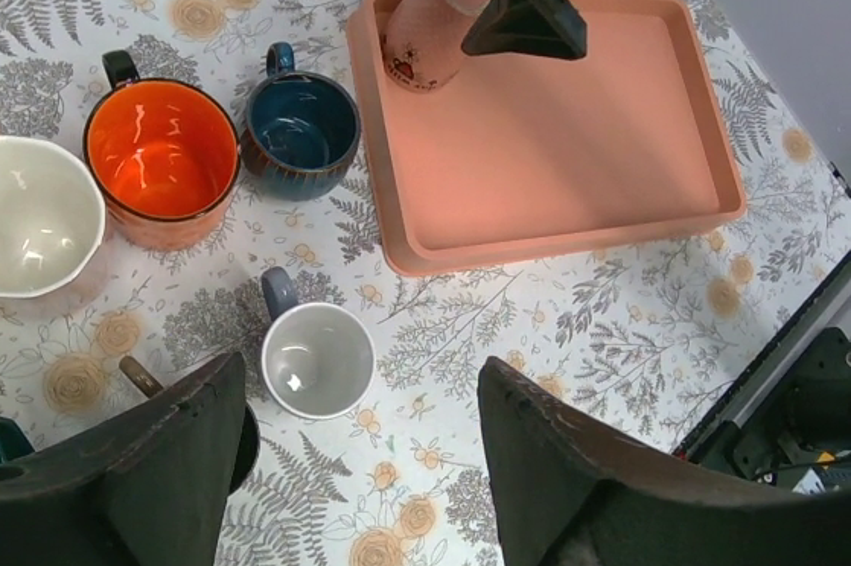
Which lies at a smaller distance from the gripper's fingertips, the salmon-pink tray seen at 535,157 or the flowery table cloth seen at 358,542? Return JSON.

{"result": "flowery table cloth"}

in the picture, is the mug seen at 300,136 down or up relative to the flowery table cloth seen at 358,542? Return JSON.

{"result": "up"}

Is the mug sitting left or right of the salmon-pink tray seen at 535,157 in the photo? Return JSON.

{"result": "left"}

do the fingertips overshoot the mug when the gripper goes 20 centimeters forward? Return JSON.

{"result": false}

